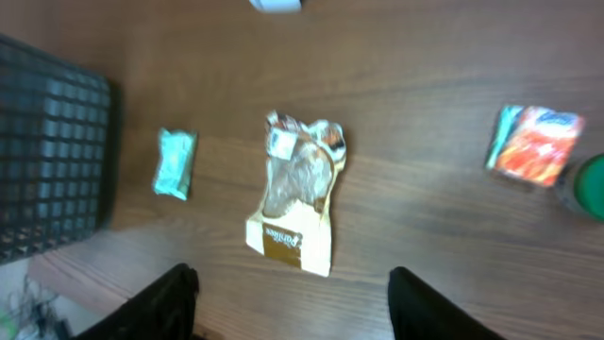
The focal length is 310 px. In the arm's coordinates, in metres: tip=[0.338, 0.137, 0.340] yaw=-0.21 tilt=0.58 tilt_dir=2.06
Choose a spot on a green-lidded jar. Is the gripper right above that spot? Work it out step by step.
Green-lidded jar: pixel (579, 184)
Spot straight below the gripper: (402, 195)
Gap right in the picture ≈ 0.165 m
Gap up in the picture ≈ 0.022 m
Picture right, in the arm's axes = (cos(yaw), sin(yaw)) = (cos(-0.21), sin(-0.21)) = (0.978, -0.208)
Picture up, in the arm's axes = (-sin(yaw), cos(yaw)) = (0.208, 0.978)
Move = gap right × picture right + gap up × picture up = 0.165 × (0.978, -0.208) + 0.022 × (0.208, 0.978) = (0.166, -0.013) m
Goal = tip + move = (0.338, 0.137) + (0.166, -0.013) = (0.504, 0.124) m
Length of the move = √(0.166² + (-0.013)²) = 0.167 m
Lined up (within 0.02 m)? 0.167 ≥ 0.02, so no
